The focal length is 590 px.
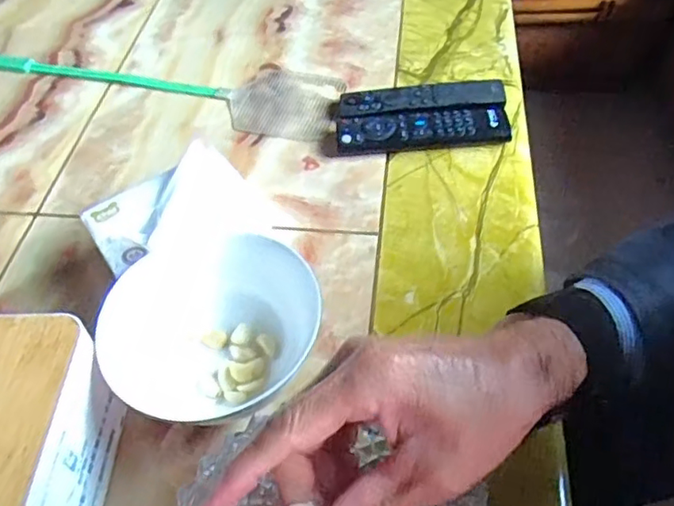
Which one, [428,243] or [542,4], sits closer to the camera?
[428,243]

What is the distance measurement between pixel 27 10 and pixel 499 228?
67.8cm

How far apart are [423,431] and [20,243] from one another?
0.426 m

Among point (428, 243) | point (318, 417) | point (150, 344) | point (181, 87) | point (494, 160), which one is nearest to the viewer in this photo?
point (318, 417)

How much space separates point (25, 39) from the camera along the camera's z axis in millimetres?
757

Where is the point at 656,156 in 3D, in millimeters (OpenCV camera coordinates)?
(659, -198, 1218)

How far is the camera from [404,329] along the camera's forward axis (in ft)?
1.447

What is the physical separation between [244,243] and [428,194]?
0.188 meters

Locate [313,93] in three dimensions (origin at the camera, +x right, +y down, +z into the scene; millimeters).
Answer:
(-25, -169, 629)

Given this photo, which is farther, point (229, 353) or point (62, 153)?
point (62, 153)

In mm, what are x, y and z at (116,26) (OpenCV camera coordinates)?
(-277, -285, 744)

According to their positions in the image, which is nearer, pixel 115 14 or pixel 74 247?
pixel 74 247

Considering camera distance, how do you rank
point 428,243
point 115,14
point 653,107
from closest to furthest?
1. point 428,243
2. point 115,14
3. point 653,107

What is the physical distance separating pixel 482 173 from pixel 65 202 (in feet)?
1.270

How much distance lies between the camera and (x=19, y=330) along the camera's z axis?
35.0 centimetres

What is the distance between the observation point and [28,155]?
591 millimetres

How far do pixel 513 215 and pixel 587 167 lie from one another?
2.959ft

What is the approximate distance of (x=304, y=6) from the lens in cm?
73.9

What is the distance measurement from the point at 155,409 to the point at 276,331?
93 millimetres

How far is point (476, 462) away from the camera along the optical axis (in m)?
0.252

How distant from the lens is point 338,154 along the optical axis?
22.25 inches

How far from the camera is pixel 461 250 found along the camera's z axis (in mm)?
487

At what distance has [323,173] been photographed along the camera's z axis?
1.810ft
